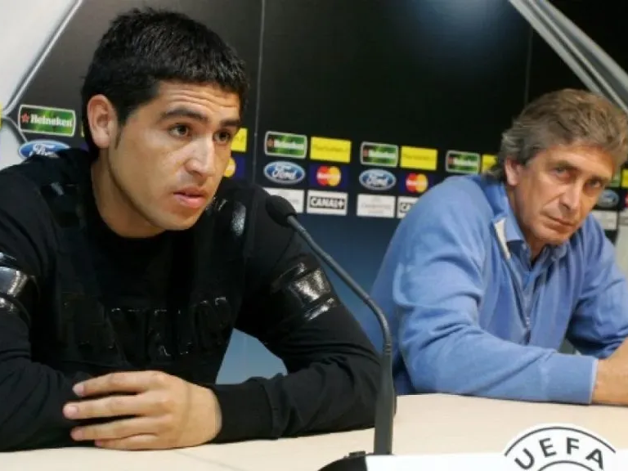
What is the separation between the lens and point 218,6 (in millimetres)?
2396

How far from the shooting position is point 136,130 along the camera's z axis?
3.92ft

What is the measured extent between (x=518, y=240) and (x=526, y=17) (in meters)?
1.57

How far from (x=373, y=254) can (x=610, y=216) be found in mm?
1107

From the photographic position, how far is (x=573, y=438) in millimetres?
758

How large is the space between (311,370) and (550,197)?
0.76 metres

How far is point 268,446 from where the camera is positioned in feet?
3.37

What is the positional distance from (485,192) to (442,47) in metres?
1.17

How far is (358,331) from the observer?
1.28 m

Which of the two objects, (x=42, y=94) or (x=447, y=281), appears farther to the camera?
(x=42, y=94)

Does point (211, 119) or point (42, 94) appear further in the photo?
point (42, 94)

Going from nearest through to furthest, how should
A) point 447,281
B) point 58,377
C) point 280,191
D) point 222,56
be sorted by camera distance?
point 58,377, point 222,56, point 447,281, point 280,191

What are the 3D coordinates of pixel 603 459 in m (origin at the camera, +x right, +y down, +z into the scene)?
(0.26, 0.20, 0.76)

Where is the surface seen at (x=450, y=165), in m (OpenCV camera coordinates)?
(0.46, -0.24, 2.90)

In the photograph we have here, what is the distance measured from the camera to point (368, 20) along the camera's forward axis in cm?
266

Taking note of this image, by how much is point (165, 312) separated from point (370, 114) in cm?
157

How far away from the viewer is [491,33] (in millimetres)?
2936

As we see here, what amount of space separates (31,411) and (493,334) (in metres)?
1.01

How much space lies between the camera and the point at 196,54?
3.95 feet

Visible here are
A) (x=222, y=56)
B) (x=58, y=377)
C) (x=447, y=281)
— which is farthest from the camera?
(x=447, y=281)

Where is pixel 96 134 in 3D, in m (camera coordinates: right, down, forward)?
(-0.32, -0.15, 1.26)

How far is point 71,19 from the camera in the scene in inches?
86.5

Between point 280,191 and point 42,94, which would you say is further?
point 280,191
